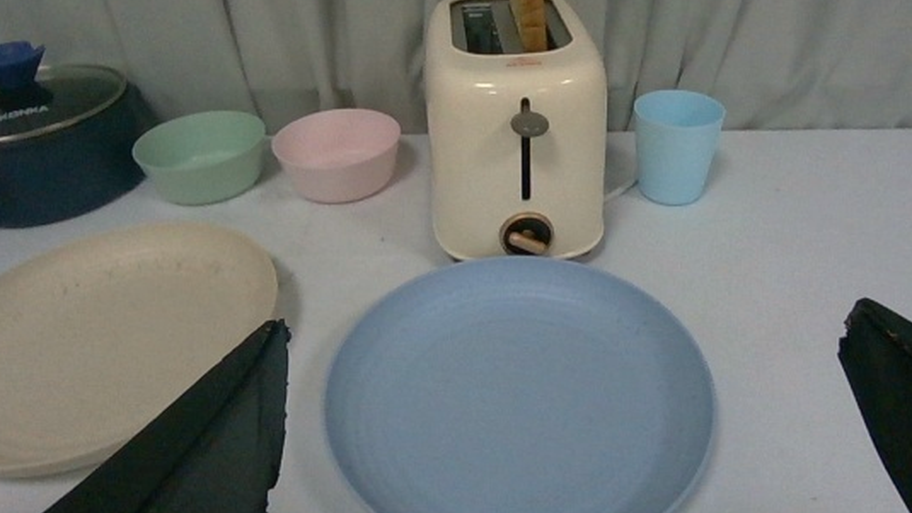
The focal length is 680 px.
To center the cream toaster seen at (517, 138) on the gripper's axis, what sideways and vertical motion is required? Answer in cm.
Right 1.4 cm / down 14.4 cm.
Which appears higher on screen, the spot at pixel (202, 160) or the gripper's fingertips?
The spot at pixel (202, 160).
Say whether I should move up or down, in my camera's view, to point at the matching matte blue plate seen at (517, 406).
Down.
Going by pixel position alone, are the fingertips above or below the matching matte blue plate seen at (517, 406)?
Above.
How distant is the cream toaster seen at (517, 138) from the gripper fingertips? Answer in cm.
36.8 cm.
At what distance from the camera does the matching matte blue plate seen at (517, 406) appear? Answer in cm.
40.8 cm.
